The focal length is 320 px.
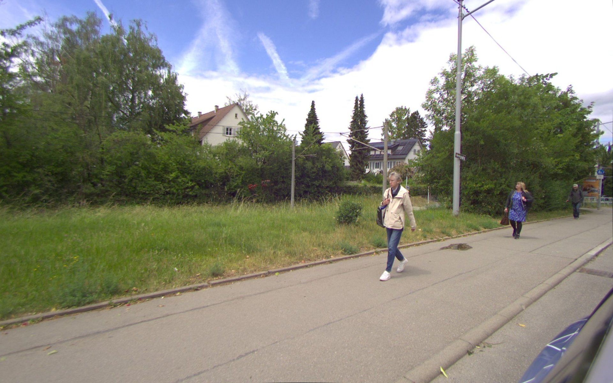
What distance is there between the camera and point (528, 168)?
55.6ft

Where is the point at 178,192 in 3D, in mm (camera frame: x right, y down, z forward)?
(-10732, 375, 27505)

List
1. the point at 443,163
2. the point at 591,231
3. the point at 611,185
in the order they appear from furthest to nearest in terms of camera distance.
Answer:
the point at 611,185
the point at 443,163
the point at 591,231

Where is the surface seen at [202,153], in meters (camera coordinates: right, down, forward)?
(-8.95, -2.93, 28.46)

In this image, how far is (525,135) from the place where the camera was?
15.7 meters

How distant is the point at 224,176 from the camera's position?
98.9 feet

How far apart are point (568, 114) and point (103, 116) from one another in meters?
37.1

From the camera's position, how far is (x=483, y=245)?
8012mm

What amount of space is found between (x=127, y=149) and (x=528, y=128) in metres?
27.2

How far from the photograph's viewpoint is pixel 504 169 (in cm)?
1501

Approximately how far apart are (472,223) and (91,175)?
2714 centimetres

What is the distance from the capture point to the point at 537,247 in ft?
25.9

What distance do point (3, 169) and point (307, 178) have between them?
24.5 m

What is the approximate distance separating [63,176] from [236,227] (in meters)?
23.7

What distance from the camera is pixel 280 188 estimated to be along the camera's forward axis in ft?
110

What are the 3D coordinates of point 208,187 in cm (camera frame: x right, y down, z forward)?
(-906, -2, 3039)

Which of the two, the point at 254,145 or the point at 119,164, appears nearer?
the point at 119,164

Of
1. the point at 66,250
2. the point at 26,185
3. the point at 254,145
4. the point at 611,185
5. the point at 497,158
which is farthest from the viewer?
the point at 611,185

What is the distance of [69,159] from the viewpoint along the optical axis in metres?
24.0

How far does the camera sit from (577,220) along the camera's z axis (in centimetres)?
1538

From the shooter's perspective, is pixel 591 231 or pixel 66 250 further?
pixel 591 231

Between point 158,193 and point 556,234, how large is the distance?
2648 cm

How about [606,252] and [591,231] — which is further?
[591,231]
